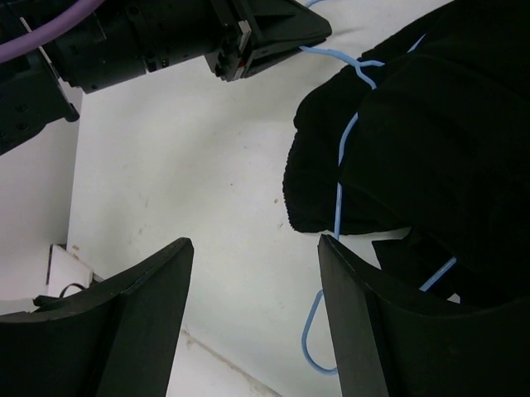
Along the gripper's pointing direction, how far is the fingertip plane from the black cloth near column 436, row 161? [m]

0.05

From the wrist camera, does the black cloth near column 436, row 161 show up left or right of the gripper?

right

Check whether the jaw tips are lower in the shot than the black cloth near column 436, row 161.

yes

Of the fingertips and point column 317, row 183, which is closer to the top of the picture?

point column 317, row 183

